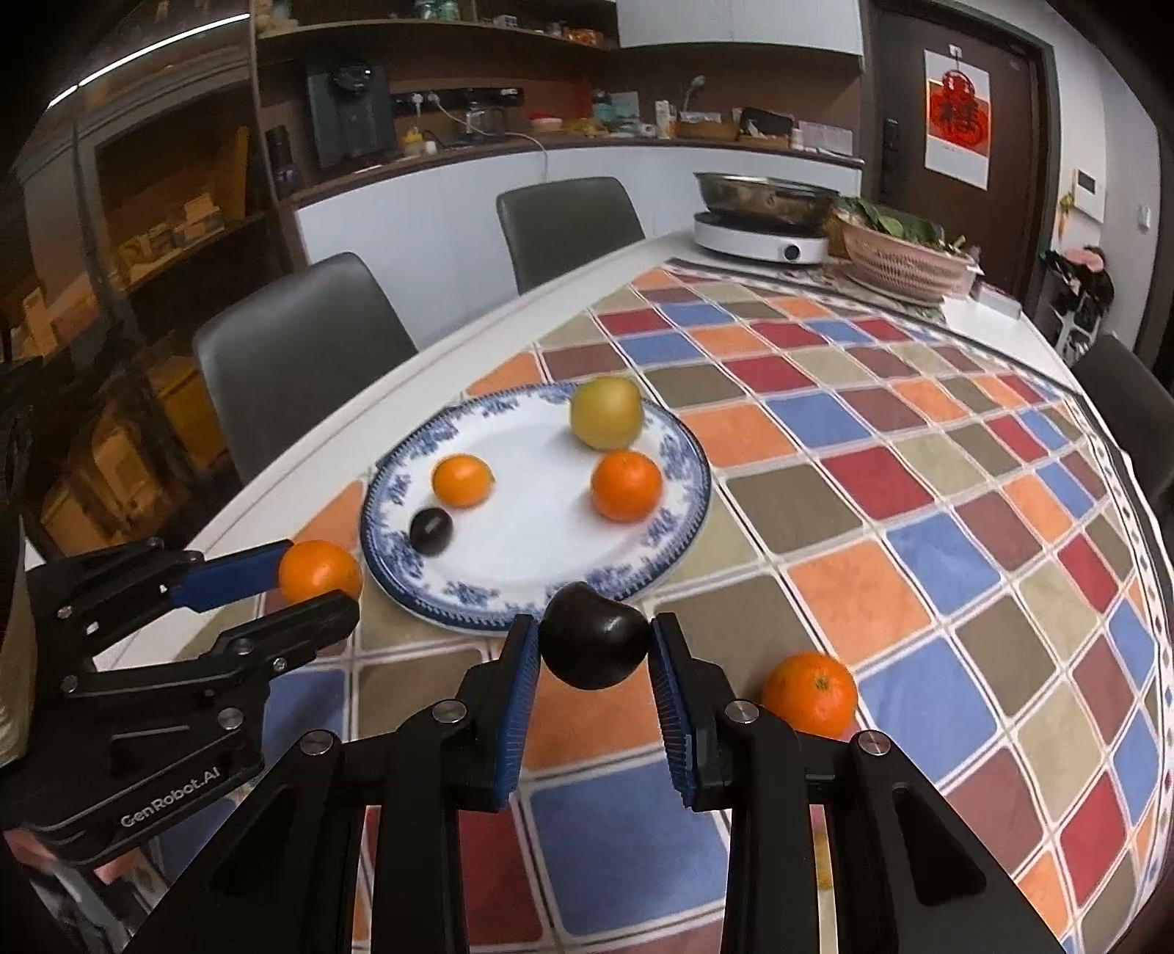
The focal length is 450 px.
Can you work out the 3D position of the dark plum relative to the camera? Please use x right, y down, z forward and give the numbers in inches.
(0.0, 1.4, 4.3)
